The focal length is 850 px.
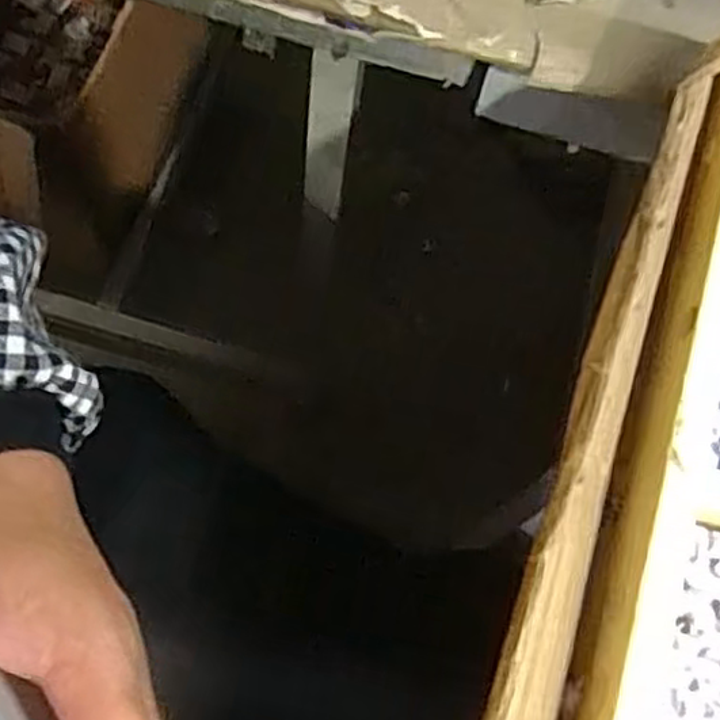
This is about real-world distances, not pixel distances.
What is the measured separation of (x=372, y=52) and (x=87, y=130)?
837mm

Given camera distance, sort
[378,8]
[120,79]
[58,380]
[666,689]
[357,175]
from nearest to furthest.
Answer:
1. [666,689]
2. [58,380]
3. [378,8]
4. [120,79]
5. [357,175]

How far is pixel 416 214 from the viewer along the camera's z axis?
3.856 ft

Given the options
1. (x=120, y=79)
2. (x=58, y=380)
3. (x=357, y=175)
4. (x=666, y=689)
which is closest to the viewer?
(x=666, y=689)

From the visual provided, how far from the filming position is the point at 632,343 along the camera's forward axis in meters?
0.250

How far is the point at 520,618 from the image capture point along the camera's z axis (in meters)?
0.207

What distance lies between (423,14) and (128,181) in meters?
0.871

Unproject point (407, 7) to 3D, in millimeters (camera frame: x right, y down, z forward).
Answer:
(18, -132, 312)

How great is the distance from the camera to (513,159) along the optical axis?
111.2 centimetres

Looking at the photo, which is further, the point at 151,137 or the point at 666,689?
the point at 151,137

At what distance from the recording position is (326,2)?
313 mm

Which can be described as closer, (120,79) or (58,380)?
(58,380)

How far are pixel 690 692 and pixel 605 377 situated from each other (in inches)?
3.22

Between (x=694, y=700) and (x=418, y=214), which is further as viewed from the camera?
(x=418, y=214)

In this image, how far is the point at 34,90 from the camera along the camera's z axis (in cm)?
103.8

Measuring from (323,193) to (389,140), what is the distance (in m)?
0.599

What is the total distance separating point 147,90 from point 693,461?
93.9 centimetres

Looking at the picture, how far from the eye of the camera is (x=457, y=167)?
1.142m

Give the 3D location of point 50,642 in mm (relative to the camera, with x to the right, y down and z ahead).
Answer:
(-76, 69, 213)

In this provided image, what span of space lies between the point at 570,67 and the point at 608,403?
0.137m

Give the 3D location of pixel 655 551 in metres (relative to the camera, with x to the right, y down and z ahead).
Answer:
(0.076, 0.049, 0.221)

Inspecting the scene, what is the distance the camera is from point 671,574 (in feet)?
0.738

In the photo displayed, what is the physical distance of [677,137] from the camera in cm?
25.3
